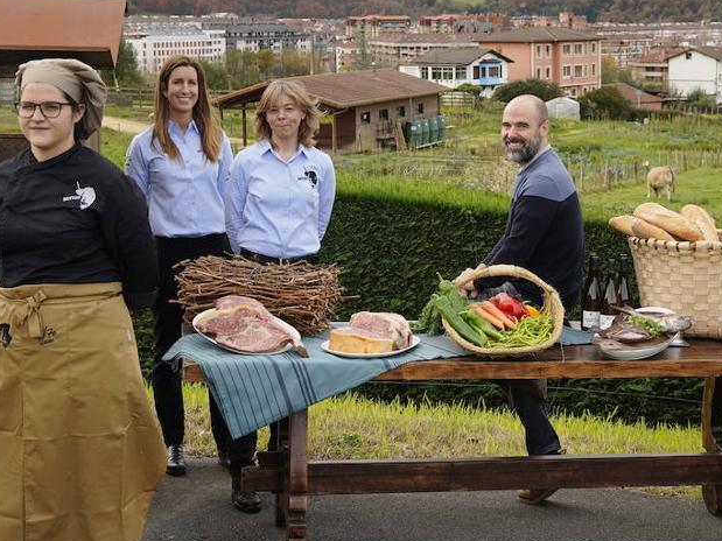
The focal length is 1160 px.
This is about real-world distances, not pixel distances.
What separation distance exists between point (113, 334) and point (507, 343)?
141 centimetres

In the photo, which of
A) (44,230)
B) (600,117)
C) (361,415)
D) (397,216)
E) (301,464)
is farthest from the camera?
(600,117)

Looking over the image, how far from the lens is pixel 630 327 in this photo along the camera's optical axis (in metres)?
4.32

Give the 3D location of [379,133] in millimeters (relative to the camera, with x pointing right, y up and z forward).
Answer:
(640, 4632, 39192)

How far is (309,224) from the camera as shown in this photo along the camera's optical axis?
5309 millimetres

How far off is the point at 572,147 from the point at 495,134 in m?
2.92

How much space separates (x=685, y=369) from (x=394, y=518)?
1.54 metres

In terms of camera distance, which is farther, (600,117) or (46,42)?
(600,117)

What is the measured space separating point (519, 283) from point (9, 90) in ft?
9.96

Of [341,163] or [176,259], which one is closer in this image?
[176,259]

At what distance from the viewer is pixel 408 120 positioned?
40529 mm

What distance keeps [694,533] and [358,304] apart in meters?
5.68

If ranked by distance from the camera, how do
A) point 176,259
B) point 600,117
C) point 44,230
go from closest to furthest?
point 44,230 < point 176,259 < point 600,117

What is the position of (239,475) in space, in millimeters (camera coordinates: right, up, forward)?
(-528, -898, 5203)

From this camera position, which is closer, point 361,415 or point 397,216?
point 361,415

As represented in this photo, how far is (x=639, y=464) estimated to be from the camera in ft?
15.6

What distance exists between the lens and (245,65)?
193 feet

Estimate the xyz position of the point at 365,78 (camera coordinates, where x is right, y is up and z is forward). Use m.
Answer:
(0.17, 6.48, 39.14)

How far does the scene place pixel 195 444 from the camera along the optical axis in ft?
20.2

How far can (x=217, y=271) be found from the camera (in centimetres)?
465

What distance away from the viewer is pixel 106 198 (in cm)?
368

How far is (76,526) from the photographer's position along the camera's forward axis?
376 cm

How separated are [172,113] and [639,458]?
2543 millimetres
